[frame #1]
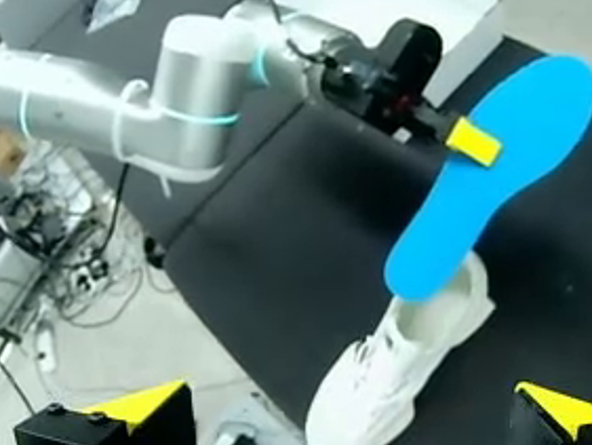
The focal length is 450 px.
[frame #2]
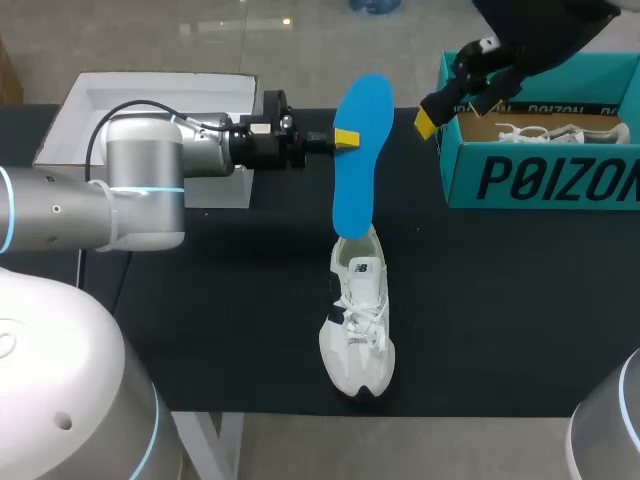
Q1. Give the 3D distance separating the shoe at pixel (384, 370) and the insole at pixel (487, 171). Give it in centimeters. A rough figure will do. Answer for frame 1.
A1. 21 centimetres

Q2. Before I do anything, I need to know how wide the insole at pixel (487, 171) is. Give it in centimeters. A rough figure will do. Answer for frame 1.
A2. 7 centimetres

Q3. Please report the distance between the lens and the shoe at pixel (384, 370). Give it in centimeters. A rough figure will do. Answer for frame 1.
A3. 43 centimetres

